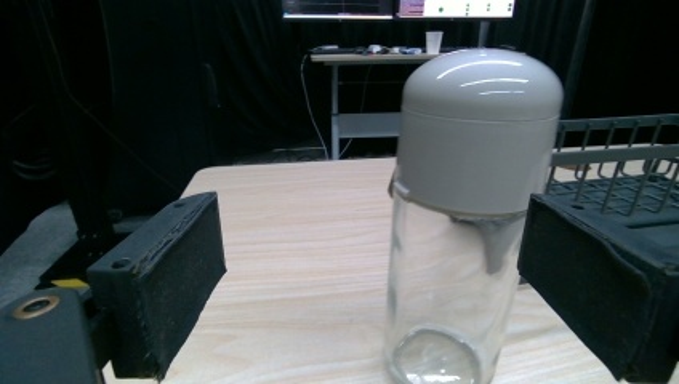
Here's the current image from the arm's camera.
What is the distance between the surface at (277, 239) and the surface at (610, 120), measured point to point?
Roughly 0.338 m in a straight line.

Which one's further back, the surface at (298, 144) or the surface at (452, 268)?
I think the surface at (298, 144).

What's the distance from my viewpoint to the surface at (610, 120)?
It's roughly 0.331 m from the lens.

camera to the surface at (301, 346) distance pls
About 0.213 m.

